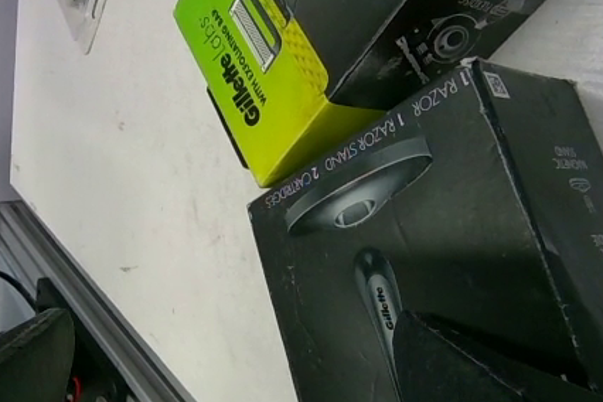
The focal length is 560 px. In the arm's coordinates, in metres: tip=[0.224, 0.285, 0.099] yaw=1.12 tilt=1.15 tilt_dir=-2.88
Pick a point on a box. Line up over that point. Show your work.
Box: pixel (470, 213)
Where the gripper would land: (333, 295)
Error right in the image ≈ 0.045 m
Error up in the image ≈ 0.028 m
Image right, in the arm's axes = (cos(yaw), sin(yaw)) = (cos(1.12), sin(1.12)) = (0.436, 0.900)
Image up, in the arm's axes = (-sin(yaw), cos(yaw)) = (-0.900, 0.436)
Move = error right × image right + error up × image up = 0.045 × (0.436, 0.900) + 0.028 × (-0.900, 0.436) = (-0.006, 0.053) m
New position = tip + move = (0.224, 0.285) + (-0.006, 0.053) = (0.218, 0.338) m
Length of the move = √((-0.006)² + 0.053²) = 0.053 m
Lined up before the move (within 0.02 m)? 0.053 ≥ 0.02, so no
